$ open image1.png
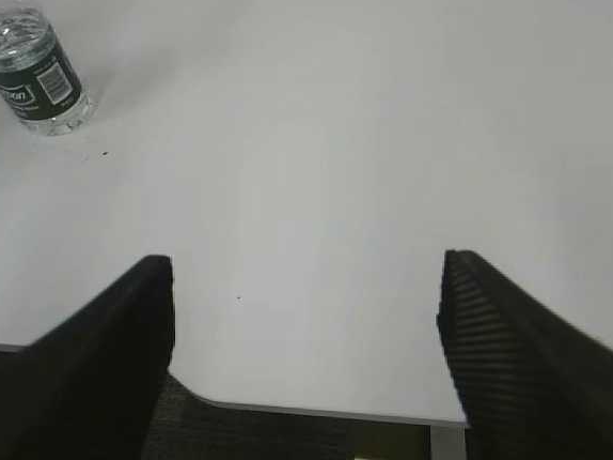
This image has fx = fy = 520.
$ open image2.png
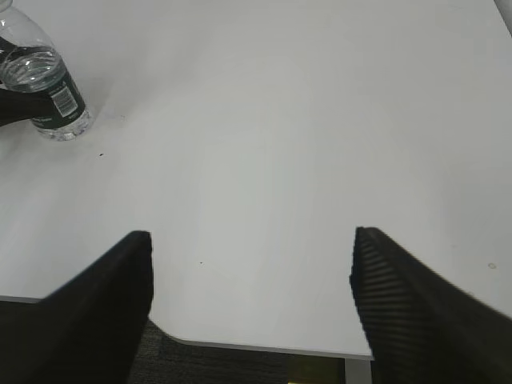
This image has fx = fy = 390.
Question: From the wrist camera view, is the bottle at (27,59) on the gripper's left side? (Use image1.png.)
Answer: yes

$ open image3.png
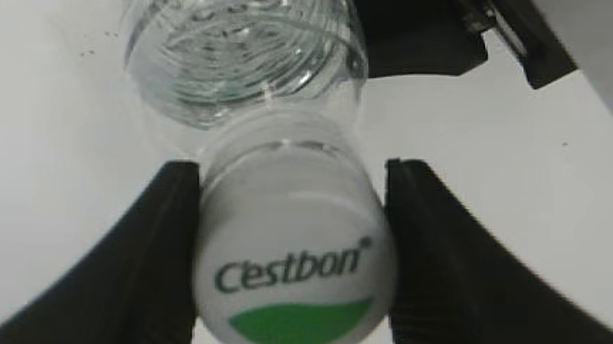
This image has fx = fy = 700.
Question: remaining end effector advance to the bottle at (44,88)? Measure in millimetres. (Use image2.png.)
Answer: 305

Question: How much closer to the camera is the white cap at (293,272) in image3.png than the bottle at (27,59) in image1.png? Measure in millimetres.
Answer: 292

